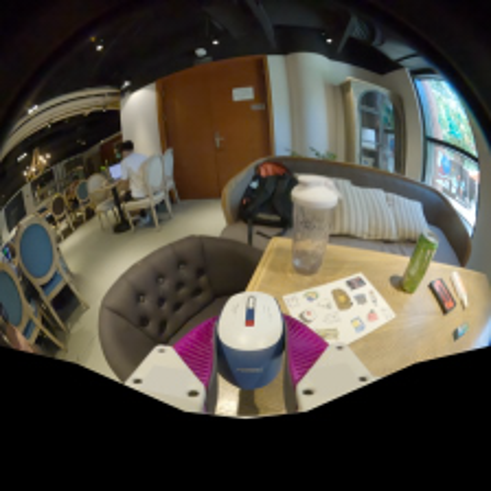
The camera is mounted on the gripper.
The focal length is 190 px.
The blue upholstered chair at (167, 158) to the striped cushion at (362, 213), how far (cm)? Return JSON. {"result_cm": 265.3}
